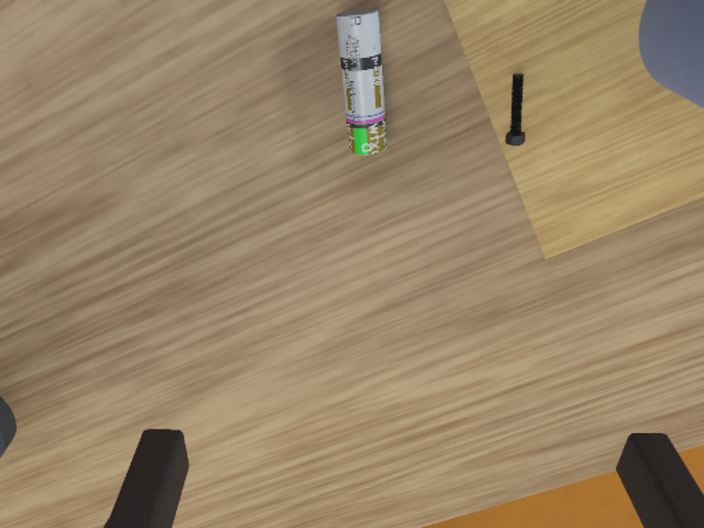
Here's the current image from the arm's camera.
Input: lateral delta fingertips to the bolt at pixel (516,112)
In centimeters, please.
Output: 8.2 cm to the right to line up with the bolt at pixel (516,112).
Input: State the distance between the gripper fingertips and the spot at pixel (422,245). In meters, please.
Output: About 0.271 m.
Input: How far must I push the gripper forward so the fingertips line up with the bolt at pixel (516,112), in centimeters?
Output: Roughly 24.0 cm.
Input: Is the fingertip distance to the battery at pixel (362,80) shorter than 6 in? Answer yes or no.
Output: No.
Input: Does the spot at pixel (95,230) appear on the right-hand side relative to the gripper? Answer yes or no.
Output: No.
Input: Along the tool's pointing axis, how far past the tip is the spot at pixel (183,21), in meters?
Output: Approx. 0.253 m.
